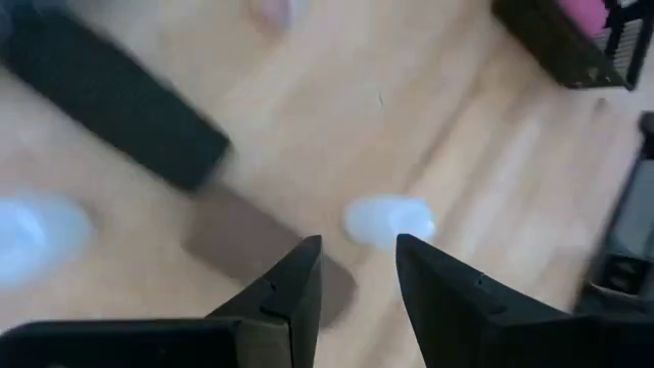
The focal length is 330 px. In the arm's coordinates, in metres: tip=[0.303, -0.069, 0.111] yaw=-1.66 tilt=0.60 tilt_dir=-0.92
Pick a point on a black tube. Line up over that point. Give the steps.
Black tube: pixel (112, 102)
Spot straight below the gripper: (264, 224)
Gap right in the picture ≈ -0.083 m
Gap up in the picture ≈ 0.066 m
Picture right, in the arm's axes = (cos(yaw), sin(yaw)) = (cos(-1.66), sin(-1.66)) = (-0.089, -0.996)
Picture up, in the arm's axes = (-sin(yaw), cos(yaw)) = (0.996, -0.089)
Move = gap right × picture right + gap up × picture up = -0.083 × (-0.089, -0.996) + 0.066 × (0.996, -0.089) = (0.073, 0.077) m
Target = tip + move = (0.303, -0.069) + (0.073, 0.077) = (0.376, 0.008) m
Length of the move = √(0.073² + 0.077²) = 0.106 m
Lined up already (within 0.02 m)? 0.106 ≥ 0.02, so no
